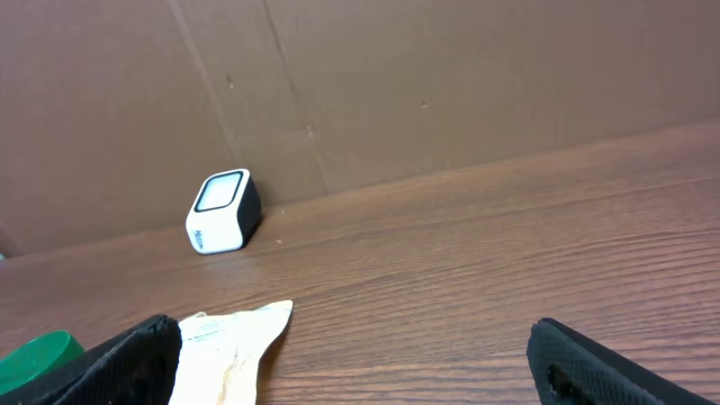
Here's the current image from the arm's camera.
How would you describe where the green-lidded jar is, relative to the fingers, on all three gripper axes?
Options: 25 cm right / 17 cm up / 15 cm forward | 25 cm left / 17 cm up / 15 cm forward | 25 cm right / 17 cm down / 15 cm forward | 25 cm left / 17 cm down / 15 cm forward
25 cm left / 17 cm down / 15 cm forward
